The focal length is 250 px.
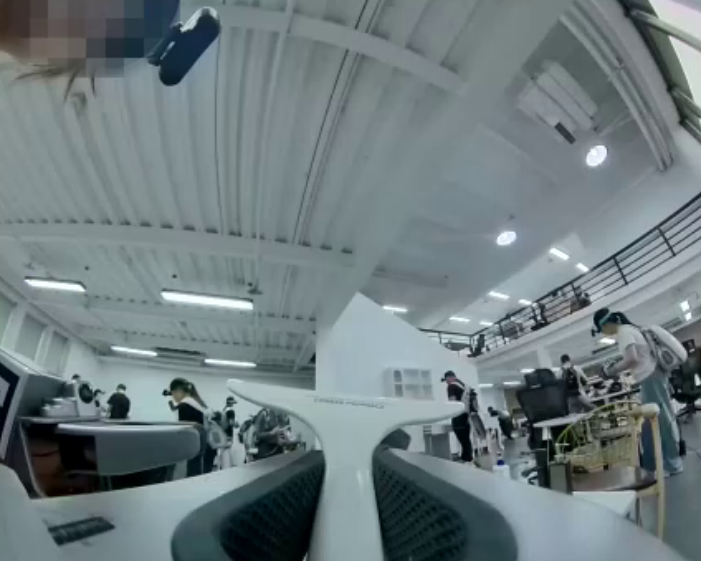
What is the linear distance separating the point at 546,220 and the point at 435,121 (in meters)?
6.354

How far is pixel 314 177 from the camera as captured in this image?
1.931 metres

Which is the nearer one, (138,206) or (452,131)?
(452,131)

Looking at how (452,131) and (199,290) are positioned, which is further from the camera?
(199,290)

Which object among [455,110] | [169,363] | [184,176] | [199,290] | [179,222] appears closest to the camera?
[455,110]

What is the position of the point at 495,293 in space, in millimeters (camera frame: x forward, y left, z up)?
(8206, -5180, -353)

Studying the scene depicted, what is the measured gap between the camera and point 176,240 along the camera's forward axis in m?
2.209

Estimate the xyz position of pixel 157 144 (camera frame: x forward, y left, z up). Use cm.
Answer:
(150.8, 140.4, 105.5)

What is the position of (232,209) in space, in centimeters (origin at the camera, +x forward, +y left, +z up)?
(213.0, 105.5, 66.2)

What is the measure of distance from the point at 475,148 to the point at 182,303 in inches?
241.78

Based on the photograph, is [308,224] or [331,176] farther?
[308,224]

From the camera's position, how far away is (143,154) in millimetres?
1536

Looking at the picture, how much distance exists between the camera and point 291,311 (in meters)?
3.888

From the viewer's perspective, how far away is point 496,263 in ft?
23.870

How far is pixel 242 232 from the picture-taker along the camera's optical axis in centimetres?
239.1

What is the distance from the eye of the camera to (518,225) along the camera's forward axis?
240.47 inches

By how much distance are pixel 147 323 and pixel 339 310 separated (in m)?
3.820

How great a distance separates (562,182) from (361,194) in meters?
5.886

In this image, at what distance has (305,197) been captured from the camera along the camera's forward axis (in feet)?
6.869

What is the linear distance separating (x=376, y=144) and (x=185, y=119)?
4.348 feet

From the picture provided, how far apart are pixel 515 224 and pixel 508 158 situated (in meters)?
2.103

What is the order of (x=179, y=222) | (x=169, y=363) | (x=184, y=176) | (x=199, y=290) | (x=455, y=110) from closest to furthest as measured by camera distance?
(x=455, y=110) → (x=184, y=176) → (x=179, y=222) → (x=199, y=290) → (x=169, y=363)

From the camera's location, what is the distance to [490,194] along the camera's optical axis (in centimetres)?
552.4
